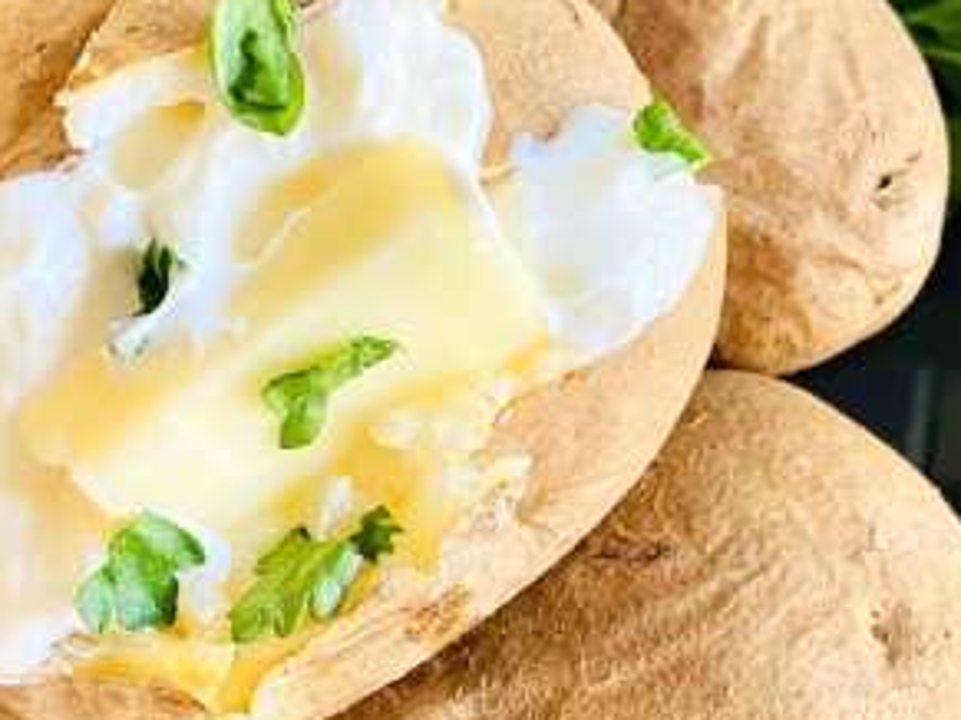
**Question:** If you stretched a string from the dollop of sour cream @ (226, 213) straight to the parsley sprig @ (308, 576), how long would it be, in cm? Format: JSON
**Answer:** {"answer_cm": 4}

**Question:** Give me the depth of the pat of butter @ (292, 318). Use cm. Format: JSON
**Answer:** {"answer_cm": 39}

